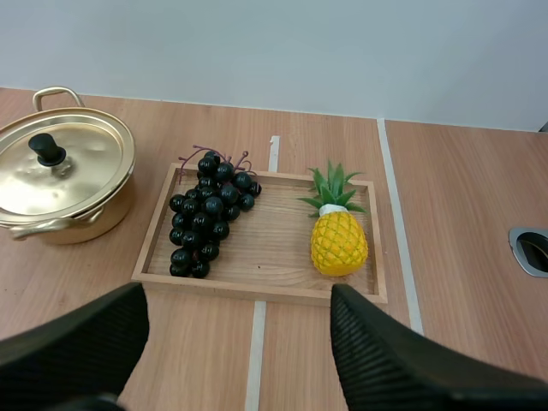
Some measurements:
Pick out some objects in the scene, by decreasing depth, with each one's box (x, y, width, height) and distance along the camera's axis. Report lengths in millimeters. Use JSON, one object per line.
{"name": "wooden tray", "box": [132, 164, 255, 143], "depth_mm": 378}
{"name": "black grape bunch", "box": [170, 146, 92, 132], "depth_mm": 371}
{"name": "gold metal pot", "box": [0, 87, 135, 157], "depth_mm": 345}
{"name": "yellow toy pineapple", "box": [298, 162, 70, 115], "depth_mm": 325}

